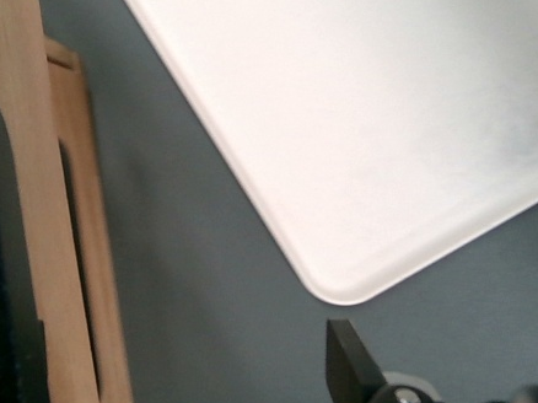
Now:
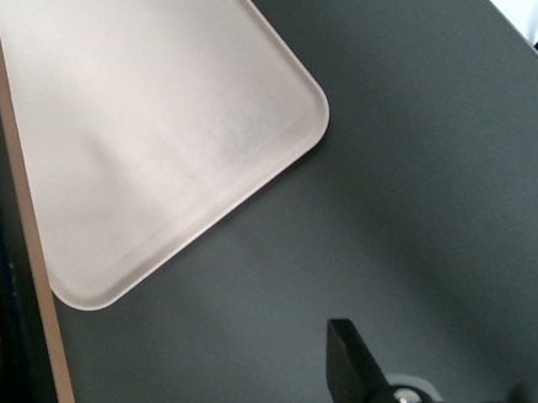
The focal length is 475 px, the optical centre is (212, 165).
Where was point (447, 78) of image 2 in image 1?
out of view
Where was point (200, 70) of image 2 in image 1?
[483, 58]
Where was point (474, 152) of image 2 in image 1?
out of view
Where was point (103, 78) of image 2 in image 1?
[371, 60]
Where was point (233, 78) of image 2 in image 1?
[522, 69]
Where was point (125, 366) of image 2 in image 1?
hidden
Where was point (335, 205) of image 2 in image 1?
out of view
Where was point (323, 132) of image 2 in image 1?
out of view
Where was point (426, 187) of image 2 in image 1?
out of view
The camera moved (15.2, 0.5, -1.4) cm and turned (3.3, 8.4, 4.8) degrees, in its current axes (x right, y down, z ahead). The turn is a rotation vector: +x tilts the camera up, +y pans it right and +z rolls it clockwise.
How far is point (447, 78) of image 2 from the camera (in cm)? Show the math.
Same point in image 1: out of view, so can't triangulate
Depth by eye ≈ 38.9 cm
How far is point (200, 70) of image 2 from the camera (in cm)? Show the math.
Same point in image 1: (483, 58)
Lens distortion: small
Without the rotation = (483, 58) rotated by (-3.3, -8.4, -4.8) degrees = (387, 75)
Parallax in x = 387 - 200 = 187 px
Pixels from centre = 387 - 212 = 175 px
Depth = (focal length · move right - pixels from centre · move ahead) / parallax = (475 · 15.2 - 175 · (-1.4)) / 187 = (7220 - (-245)) / 187 = 7465 / 187 = 39.9 cm
